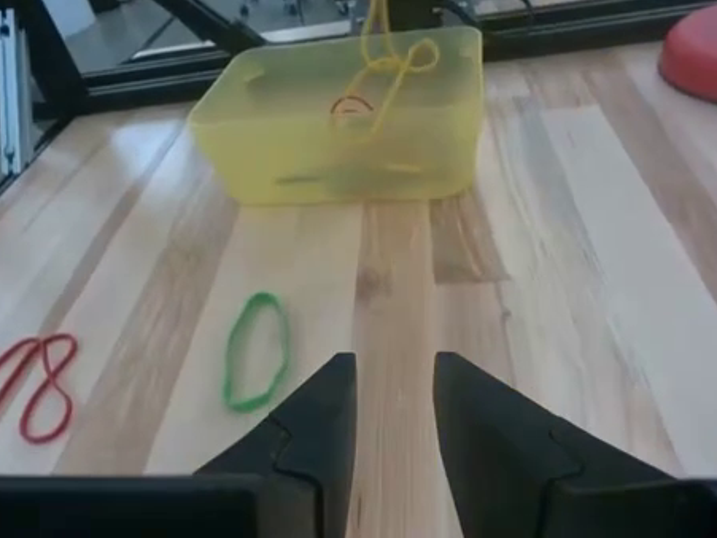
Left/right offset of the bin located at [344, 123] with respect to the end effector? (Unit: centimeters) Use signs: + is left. +1.3
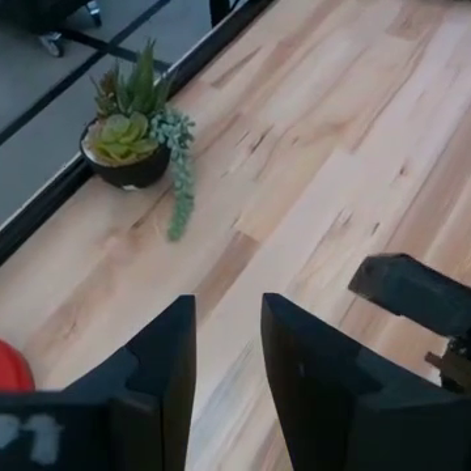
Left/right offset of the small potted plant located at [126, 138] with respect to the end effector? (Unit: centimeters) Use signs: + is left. +8.0
